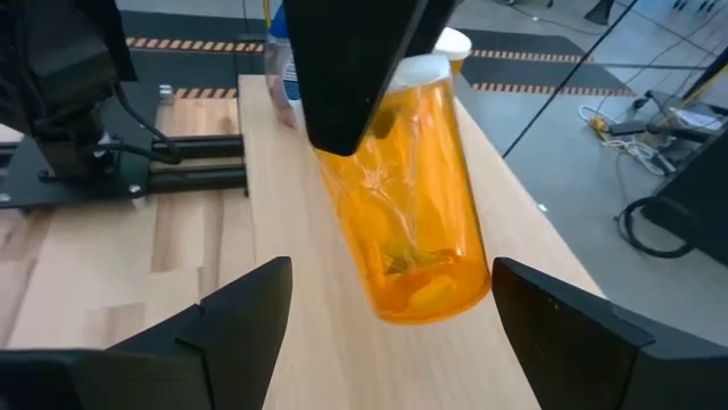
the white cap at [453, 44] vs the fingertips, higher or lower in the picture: Higher.
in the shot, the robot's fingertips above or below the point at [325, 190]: Below.
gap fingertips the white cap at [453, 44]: 22 centimetres.
